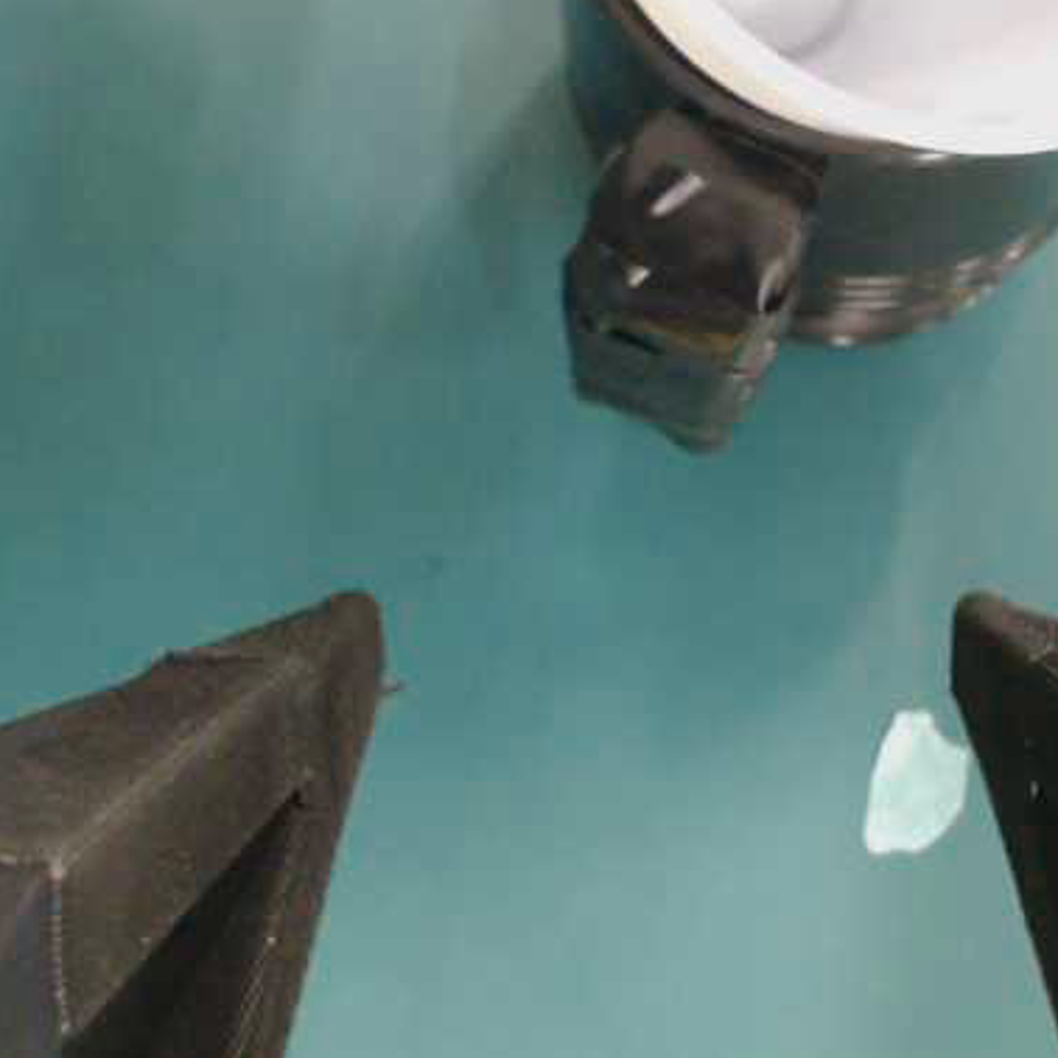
What would a ruler say the small pale scrap is, lengthwise? No need to be exact.
Answer:
Roughly 2 centimetres
Tell me if the small pale scrap would slide into a 3 centimetres opening without touching the sides. Return a boolean.
Answer:
True
